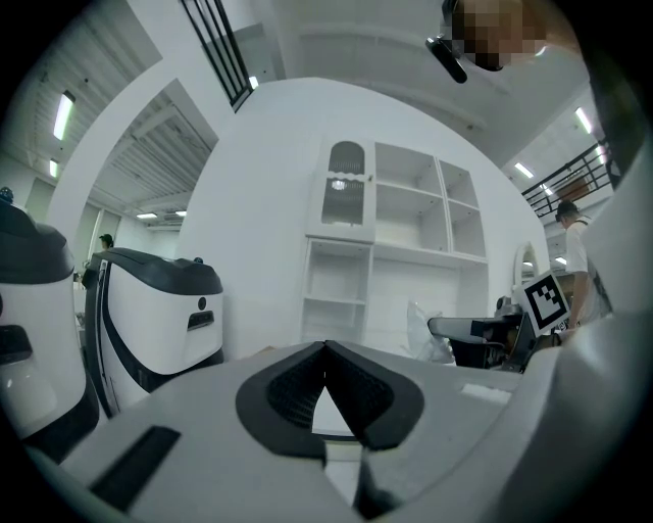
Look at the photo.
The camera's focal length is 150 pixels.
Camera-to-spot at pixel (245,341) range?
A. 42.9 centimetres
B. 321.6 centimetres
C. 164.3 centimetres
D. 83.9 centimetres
D. 83.9 centimetres
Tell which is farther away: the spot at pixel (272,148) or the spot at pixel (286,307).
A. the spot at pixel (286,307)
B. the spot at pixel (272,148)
B. the spot at pixel (272,148)
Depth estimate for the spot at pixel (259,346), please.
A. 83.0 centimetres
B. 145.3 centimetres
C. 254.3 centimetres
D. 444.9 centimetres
A. 83.0 centimetres
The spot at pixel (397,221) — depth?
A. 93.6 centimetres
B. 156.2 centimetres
A. 93.6 centimetres
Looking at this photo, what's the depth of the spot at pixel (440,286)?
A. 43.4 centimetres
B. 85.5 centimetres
B. 85.5 centimetres
